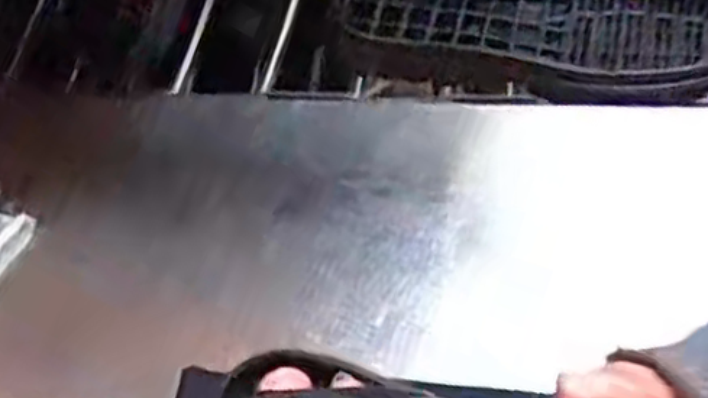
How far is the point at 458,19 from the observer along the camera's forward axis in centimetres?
65.8

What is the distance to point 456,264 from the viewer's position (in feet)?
1.815

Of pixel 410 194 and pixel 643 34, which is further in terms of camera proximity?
pixel 643 34

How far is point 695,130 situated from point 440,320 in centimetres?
20.5

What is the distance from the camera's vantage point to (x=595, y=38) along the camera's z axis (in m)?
0.658

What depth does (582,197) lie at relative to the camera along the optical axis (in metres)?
0.576

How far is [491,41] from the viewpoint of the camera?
0.654m

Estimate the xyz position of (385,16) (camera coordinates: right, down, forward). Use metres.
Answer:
(0.023, -0.128, 0.657)

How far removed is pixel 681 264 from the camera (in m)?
0.559

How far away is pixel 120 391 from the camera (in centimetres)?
71.5

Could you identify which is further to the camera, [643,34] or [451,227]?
[643,34]

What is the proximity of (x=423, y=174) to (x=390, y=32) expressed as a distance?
0.127 metres

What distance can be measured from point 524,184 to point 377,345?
0.454ft

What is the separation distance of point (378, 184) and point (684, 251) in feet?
0.625

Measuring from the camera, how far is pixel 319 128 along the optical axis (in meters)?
0.614

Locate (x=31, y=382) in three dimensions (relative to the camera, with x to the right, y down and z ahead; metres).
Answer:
(-0.237, 0.135, 0.714)

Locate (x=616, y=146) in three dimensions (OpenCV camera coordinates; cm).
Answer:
(16.6, -3.3, 58.5)

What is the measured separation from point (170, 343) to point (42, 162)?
0.157 metres

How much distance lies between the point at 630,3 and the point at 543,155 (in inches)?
6.36

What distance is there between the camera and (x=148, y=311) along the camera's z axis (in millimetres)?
693

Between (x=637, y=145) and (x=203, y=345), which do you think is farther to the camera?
(x=203, y=345)
